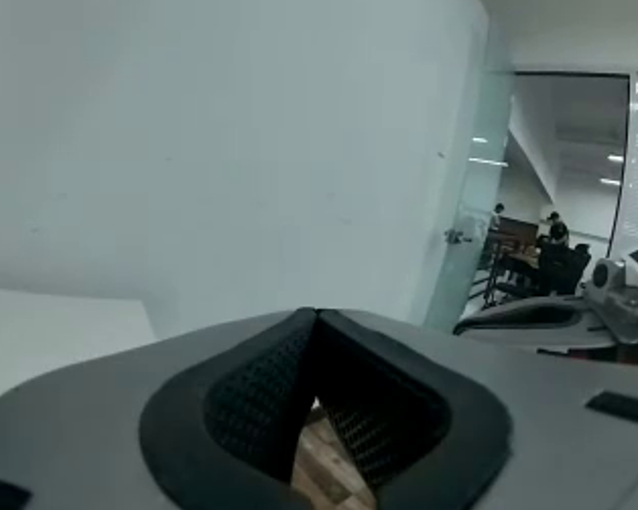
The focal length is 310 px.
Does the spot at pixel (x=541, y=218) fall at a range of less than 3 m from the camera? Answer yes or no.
no
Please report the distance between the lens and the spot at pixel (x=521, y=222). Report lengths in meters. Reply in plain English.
About 6.20 m.
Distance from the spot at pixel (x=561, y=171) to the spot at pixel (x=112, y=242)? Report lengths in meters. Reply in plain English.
Looks like 7.70 m.
